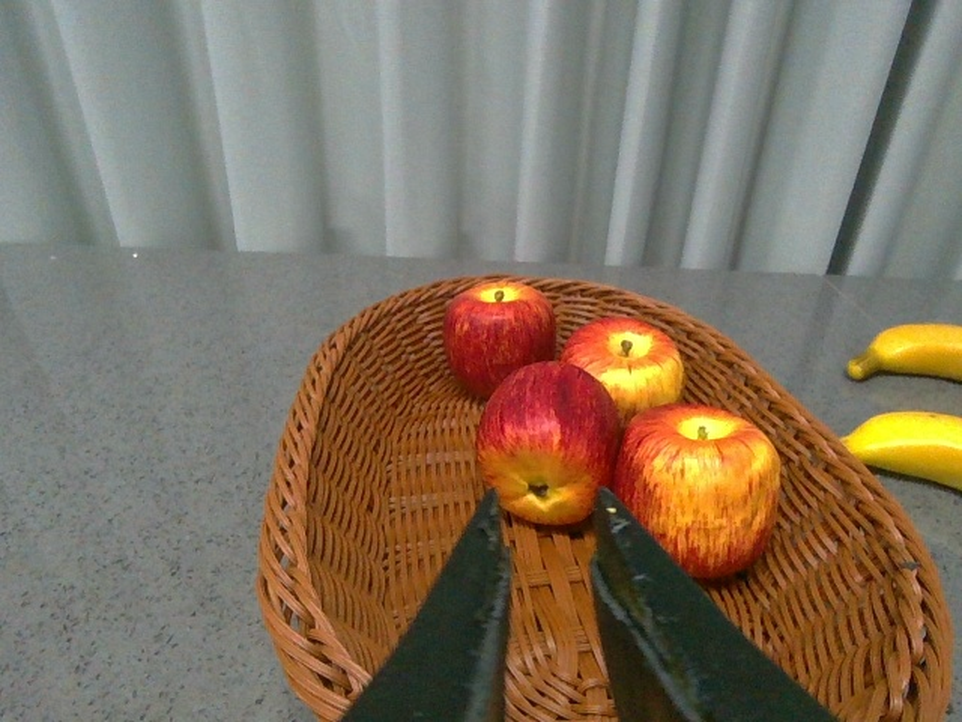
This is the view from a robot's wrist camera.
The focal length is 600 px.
distance camera to the apples	25.6 centimeters.
end effector lateral offset to the apples	Right 2.0 centimeters.
